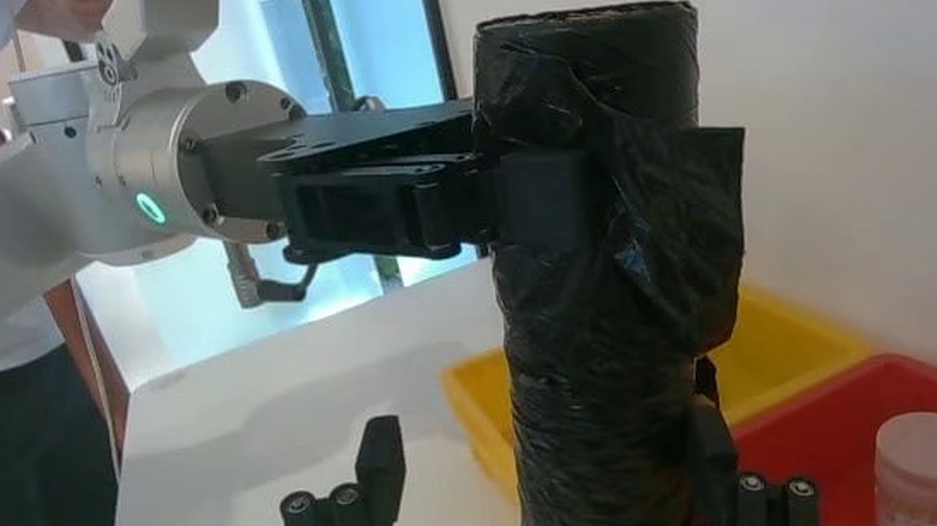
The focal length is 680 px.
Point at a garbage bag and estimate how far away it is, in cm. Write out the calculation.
Pixel: (610, 305)
Endpoints: (500, 308), (739, 283)
Size in the image = √((739 - 500)² + (308 - 283)²) = 240 px
Actual size ≈ 5.2 cm
Depth = focal length × actual size / size in the image = 680 × 5.2 / 240 = 14.7 cm
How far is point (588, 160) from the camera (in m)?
0.126
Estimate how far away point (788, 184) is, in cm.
46.5
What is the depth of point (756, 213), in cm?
50.3
